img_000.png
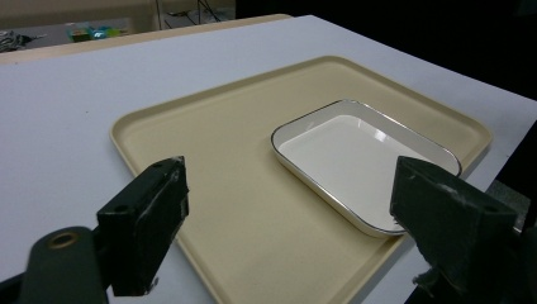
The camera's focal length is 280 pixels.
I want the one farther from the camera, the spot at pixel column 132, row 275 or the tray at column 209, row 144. The tray at column 209, row 144.
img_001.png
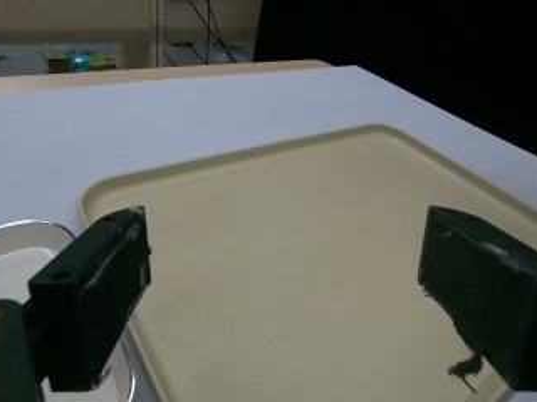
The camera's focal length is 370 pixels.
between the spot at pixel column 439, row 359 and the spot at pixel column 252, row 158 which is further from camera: The spot at pixel column 252, row 158.
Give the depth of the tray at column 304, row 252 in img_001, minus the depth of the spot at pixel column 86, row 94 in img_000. -5.2cm.
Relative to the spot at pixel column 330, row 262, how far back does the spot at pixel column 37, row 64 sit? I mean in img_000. 17.3cm.
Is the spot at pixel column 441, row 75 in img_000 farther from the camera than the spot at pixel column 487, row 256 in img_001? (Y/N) Y.
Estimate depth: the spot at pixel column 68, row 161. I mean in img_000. 26.0cm.
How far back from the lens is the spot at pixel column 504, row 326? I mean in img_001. 7.3cm.
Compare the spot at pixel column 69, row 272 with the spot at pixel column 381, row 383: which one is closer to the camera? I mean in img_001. The spot at pixel column 69, row 272.
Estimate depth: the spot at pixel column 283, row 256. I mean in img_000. 21.0cm.
